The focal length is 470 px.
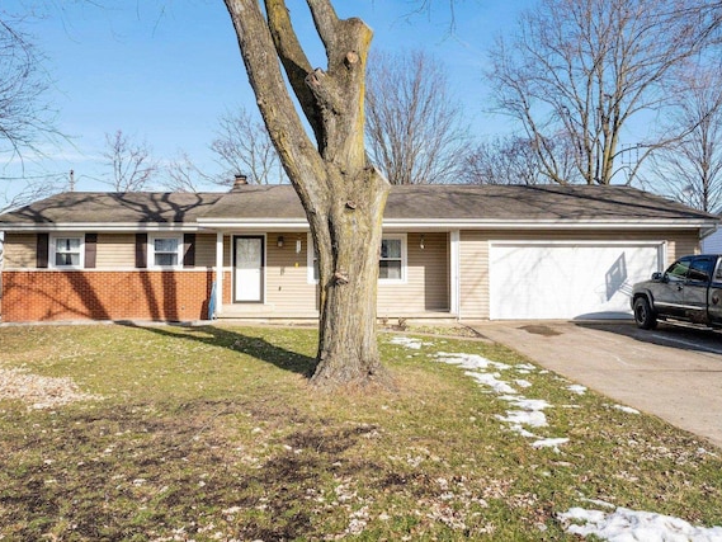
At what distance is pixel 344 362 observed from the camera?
5.16m

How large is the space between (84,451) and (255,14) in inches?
182

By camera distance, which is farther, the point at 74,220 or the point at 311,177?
the point at 74,220

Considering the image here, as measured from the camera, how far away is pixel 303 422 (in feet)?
14.0

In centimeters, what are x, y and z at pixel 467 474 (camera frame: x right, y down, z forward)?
(73, 140, 326)

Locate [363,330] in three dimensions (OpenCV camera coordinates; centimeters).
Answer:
(3, 66, 520)

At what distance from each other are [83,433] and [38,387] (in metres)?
2.06

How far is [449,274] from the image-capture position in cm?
1284

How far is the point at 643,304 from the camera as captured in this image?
10.9 meters

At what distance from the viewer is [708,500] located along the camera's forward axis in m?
2.95

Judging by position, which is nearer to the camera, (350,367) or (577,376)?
(350,367)

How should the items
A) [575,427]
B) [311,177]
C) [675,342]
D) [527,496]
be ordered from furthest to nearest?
1. [675,342]
2. [311,177]
3. [575,427]
4. [527,496]

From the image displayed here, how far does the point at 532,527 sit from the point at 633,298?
1040 centimetres

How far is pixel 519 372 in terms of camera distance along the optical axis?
6.60 m

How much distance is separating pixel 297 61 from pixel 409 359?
14.5 ft

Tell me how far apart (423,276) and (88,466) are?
10.6m

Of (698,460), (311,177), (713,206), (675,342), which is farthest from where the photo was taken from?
(713,206)

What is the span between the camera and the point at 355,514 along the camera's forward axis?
2682 mm

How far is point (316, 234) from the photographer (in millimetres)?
5179

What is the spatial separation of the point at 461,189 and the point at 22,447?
1363 centimetres

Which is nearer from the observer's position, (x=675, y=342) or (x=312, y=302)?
(x=675, y=342)

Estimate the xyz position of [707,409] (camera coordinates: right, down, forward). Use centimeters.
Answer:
(363, 145, 504)

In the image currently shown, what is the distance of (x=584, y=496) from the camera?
296 centimetres
